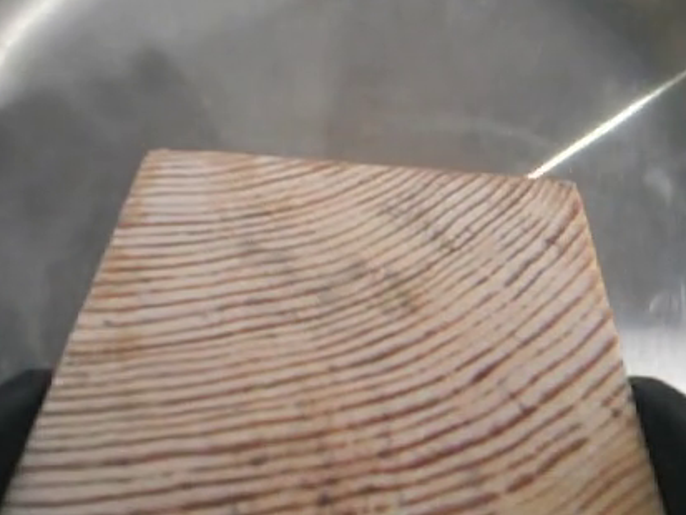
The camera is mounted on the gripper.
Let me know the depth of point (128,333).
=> The camera is 0.107 meters from point (128,333).
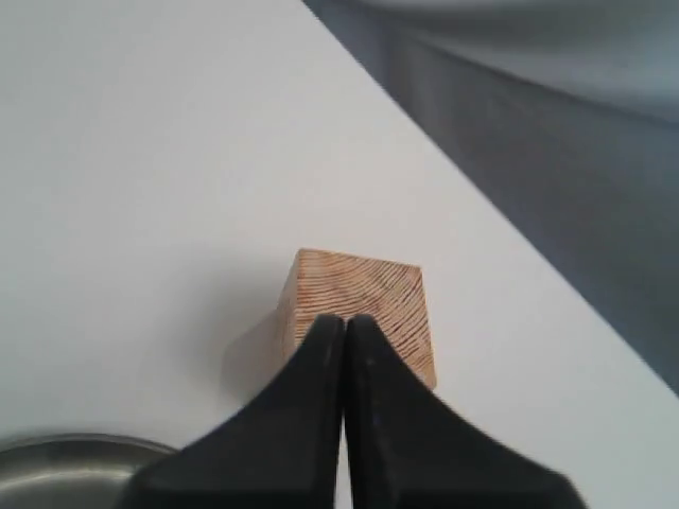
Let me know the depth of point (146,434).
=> The camera is 0.299 meters from point (146,434).
